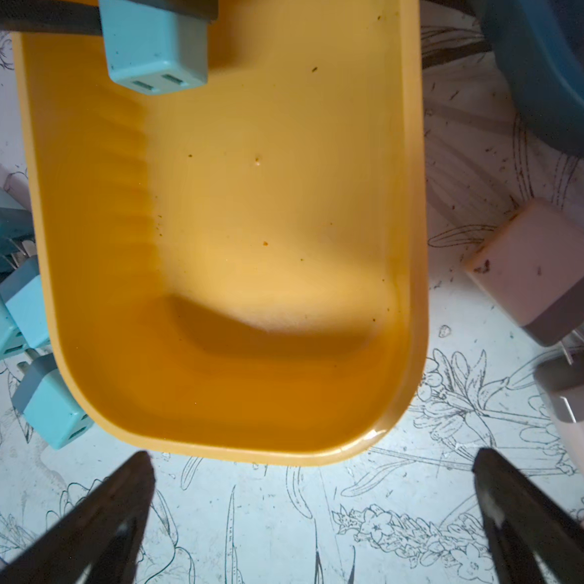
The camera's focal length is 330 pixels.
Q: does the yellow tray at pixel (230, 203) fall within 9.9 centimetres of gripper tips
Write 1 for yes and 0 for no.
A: 0
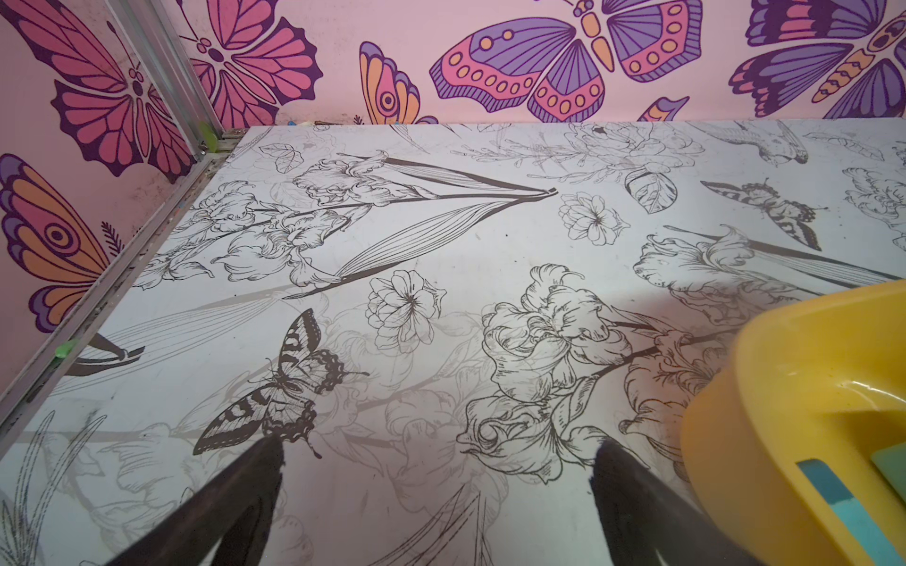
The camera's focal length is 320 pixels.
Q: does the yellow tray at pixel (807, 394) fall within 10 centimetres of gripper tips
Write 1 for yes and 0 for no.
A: 0
